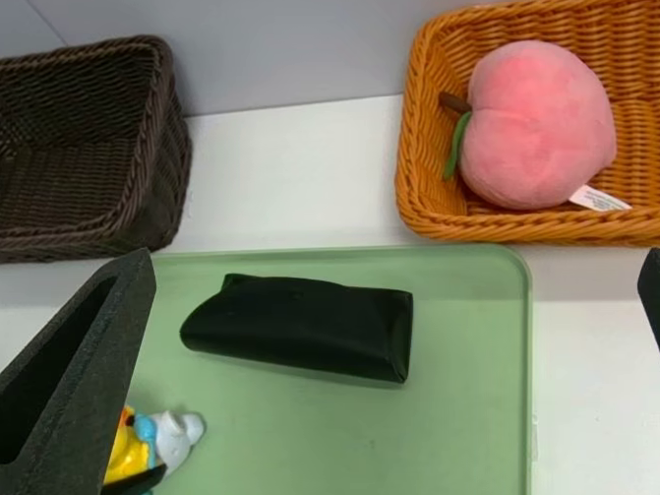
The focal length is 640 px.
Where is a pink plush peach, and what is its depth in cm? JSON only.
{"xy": [537, 144], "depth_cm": 41.7}
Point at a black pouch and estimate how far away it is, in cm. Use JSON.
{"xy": [306, 324], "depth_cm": 46.4}
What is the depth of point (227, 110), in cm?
63.8
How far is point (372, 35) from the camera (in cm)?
52.8
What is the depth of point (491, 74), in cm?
44.1
